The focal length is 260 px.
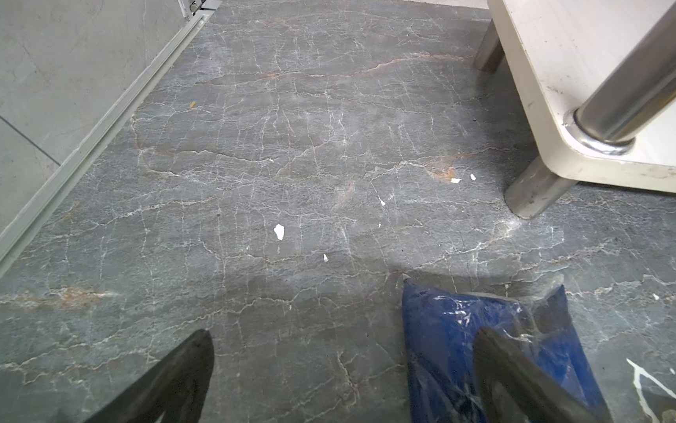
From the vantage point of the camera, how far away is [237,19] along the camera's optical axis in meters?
0.30

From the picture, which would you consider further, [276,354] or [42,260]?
[42,260]

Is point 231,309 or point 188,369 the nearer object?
point 188,369

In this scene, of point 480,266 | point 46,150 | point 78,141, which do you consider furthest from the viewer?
point 78,141

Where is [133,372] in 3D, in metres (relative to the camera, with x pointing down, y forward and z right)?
(0.073, 0.134, -0.099)

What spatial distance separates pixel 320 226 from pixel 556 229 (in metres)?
0.16

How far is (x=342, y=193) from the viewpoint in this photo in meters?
0.18

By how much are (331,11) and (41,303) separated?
0.35m

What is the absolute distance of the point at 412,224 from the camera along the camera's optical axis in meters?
0.17

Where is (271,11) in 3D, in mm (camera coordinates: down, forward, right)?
(-227, 311, -80)

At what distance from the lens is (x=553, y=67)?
0.15 metres

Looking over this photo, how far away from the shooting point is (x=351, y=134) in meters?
0.21

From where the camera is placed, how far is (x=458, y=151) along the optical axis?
0.672ft

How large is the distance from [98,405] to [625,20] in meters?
0.39

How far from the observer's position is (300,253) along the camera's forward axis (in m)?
0.16

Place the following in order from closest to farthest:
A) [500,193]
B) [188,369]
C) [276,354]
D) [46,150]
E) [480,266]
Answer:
[188,369], [276,354], [480,266], [500,193], [46,150]

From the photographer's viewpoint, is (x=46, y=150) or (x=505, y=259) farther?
(x=46, y=150)

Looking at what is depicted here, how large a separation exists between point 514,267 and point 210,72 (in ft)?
0.96

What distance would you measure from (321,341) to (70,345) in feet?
0.41

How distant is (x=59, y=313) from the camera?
147 millimetres

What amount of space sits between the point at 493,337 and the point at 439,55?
0.892 feet

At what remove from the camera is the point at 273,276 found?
15.7 centimetres

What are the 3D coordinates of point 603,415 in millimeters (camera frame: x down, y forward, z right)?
(76, 106, 105)
